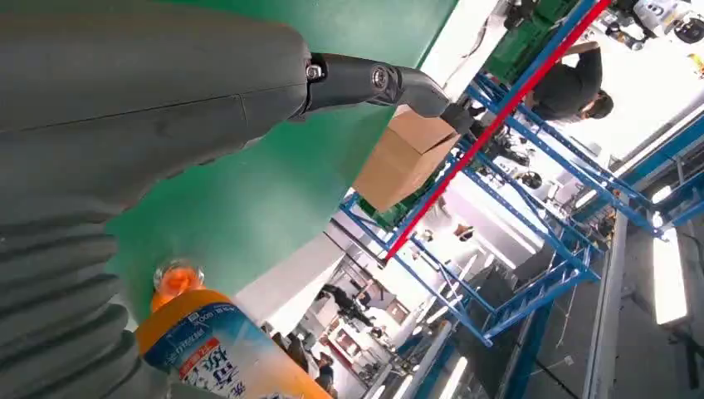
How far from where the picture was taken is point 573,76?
96.21 inches
